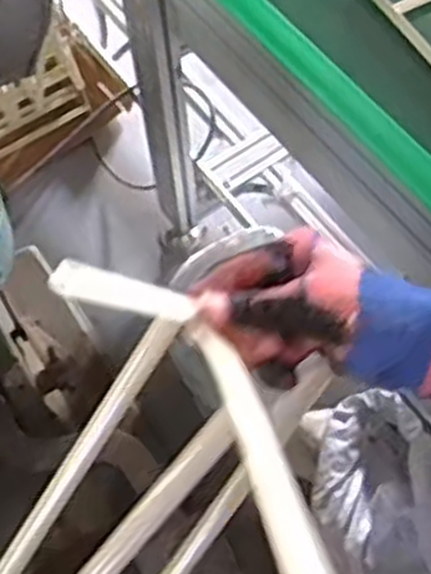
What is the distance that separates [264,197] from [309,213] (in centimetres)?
11.6

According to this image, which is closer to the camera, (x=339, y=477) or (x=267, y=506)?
(x=267, y=506)

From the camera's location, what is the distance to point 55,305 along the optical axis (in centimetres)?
165.1

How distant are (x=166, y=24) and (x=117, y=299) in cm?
95.4

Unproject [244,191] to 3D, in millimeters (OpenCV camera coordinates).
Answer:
(67, -220, 1926)

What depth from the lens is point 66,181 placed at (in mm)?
2043

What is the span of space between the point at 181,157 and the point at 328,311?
4.077 ft

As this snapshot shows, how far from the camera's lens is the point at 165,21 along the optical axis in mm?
1254

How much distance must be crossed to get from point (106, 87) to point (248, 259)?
1.80 metres

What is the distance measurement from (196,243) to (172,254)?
0.195 feet

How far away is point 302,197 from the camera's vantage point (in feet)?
6.05

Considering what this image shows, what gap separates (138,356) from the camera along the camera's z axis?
0.44 m

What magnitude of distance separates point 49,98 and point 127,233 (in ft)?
1.23

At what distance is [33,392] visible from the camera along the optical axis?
1430 mm

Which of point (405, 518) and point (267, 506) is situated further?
point (405, 518)

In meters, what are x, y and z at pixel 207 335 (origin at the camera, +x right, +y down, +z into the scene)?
(-0.004, 0.023, 0.422)

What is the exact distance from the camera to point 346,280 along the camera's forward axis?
42.7 centimetres

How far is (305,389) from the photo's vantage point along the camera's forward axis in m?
0.48

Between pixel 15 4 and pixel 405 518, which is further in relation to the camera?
pixel 405 518

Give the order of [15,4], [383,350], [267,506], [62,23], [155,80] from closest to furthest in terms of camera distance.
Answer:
1. [267,506]
2. [383,350]
3. [15,4]
4. [155,80]
5. [62,23]

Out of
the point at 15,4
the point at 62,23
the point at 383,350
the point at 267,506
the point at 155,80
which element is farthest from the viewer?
the point at 62,23

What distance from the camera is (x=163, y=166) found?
1714 millimetres

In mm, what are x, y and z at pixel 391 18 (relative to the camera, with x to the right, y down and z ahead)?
(206, -314, 946)
